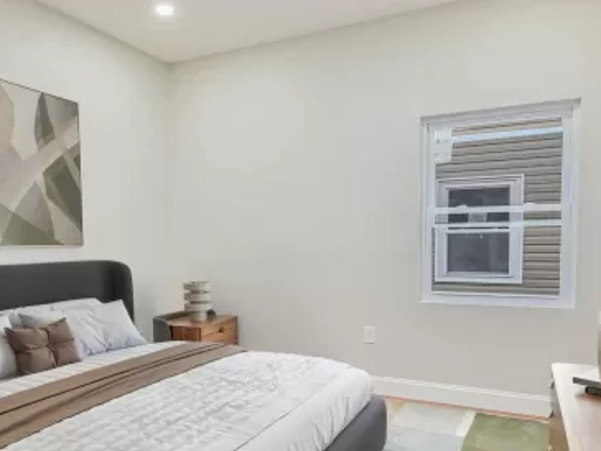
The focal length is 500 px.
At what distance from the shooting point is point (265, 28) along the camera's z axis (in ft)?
13.2

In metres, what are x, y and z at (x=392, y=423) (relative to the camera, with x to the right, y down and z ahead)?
(0.59, 1.29, 3.21)

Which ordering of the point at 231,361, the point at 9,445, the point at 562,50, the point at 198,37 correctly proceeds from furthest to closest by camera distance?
the point at 198,37 > the point at 562,50 > the point at 231,361 > the point at 9,445

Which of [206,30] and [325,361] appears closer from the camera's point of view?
[325,361]

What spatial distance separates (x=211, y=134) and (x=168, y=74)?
0.73m

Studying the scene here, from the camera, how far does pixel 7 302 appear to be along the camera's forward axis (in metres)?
2.99

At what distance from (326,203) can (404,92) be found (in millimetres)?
991

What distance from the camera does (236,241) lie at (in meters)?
4.40

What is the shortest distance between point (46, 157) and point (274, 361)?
6.97 ft

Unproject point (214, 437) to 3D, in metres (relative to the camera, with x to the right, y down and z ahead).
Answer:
(-0.31, 0.76, 1.73)

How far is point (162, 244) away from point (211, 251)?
1.53 ft

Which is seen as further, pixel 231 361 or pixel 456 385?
pixel 456 385

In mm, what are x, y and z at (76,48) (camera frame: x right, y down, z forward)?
(-1651, -1286, 3740)

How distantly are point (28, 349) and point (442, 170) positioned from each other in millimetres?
2958

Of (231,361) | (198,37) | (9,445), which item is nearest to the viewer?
(9,445)

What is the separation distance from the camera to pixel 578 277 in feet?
10.9

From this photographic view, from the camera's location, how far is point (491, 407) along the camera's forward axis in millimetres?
3467

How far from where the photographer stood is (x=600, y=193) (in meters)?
3.29

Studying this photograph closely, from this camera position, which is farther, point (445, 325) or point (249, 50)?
point (249, 50)

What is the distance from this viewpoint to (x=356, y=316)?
3946 millimetres

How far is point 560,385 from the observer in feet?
6.24

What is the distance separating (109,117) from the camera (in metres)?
3.99

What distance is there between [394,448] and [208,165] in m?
2.84
